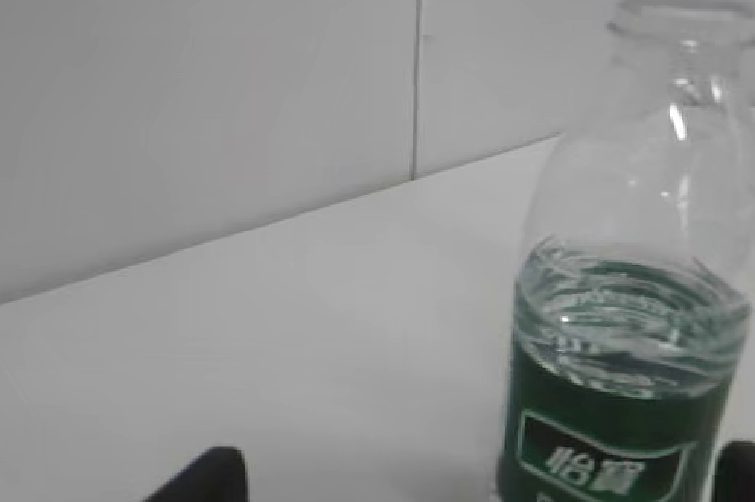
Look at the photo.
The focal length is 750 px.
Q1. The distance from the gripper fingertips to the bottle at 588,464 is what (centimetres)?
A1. Around 7.1 cm

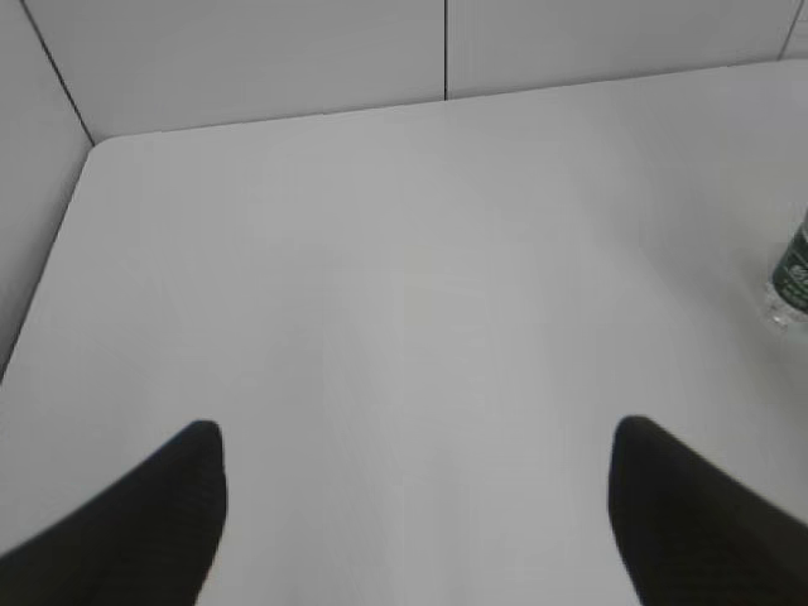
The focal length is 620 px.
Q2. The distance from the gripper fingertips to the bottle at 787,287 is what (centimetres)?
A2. Around 43.6 cm

